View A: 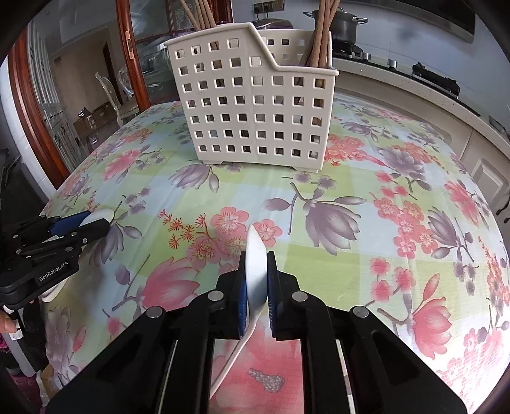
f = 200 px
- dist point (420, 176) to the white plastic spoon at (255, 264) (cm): 24.8
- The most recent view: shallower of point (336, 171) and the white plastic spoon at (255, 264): white plastic spoon at (255, 264)
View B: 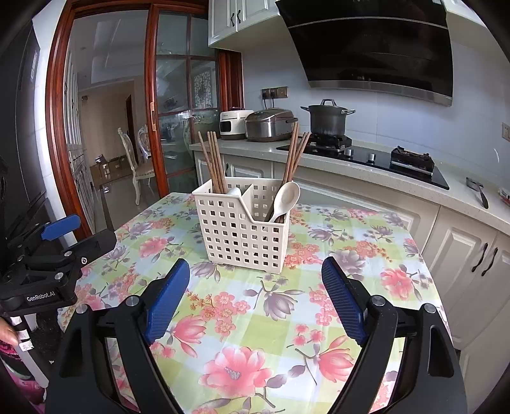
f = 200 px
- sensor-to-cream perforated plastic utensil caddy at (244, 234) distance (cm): 31.1
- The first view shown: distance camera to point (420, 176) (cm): 19.1
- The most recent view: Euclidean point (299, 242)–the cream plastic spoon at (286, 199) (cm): 14.9
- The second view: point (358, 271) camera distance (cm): 32.4
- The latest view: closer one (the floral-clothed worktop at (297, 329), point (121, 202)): floral-clothed worktop at (297, 329)
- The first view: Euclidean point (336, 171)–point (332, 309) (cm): 16.3
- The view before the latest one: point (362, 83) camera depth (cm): 45.3
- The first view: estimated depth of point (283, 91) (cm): 13.9
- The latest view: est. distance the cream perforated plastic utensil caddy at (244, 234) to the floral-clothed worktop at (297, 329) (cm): 16.8
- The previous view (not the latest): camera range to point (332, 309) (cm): 7.3
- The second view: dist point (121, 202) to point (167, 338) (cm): 313.6
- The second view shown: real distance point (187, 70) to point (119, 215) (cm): 200.3
